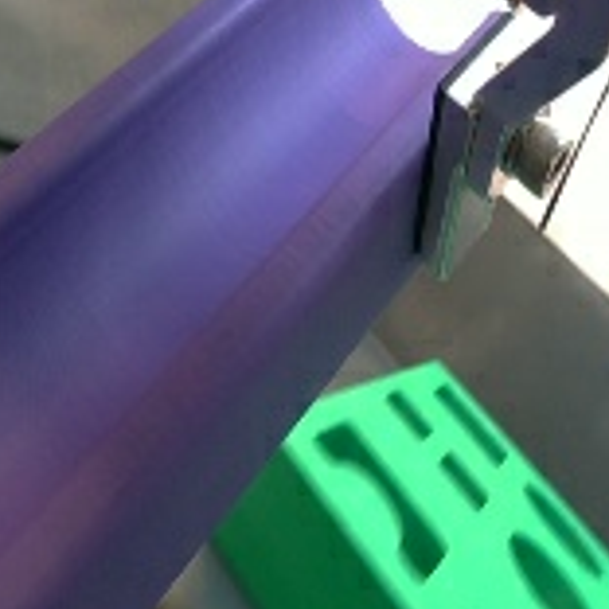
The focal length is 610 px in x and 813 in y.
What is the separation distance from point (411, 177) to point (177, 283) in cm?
4.7

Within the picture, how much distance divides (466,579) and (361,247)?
184 millimetres

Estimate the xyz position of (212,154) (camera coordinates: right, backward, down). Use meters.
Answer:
(-0.019, -0.124, -0.023)

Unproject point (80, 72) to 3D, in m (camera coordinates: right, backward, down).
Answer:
(-0.154, -0.413, -0.120)

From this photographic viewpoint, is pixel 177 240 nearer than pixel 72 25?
Yes

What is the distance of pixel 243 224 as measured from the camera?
122 millimetres

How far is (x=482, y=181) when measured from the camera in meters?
0.111

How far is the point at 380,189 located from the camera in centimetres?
11.1

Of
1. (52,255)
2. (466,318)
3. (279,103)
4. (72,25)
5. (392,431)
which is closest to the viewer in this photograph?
(52,255)

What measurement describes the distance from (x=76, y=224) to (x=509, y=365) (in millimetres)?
463

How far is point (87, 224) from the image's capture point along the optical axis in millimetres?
112

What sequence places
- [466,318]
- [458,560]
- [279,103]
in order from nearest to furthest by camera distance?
[279,103] → [458,560] → [466,318]

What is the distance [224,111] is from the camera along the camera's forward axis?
125 millimetres

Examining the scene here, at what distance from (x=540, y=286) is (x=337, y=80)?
1.393ft

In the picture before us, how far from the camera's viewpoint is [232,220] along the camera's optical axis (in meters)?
0.122

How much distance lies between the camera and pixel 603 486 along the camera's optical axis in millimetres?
481

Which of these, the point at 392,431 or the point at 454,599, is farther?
the point at 392,431

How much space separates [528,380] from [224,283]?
0.445 m

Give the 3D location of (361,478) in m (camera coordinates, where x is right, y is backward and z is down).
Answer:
(0.024, -0.261, 0.055)

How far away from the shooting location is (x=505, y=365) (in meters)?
0.519

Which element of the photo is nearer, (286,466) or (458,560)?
(286,466)

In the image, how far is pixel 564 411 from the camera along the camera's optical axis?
498mm

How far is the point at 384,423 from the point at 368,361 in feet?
0.645
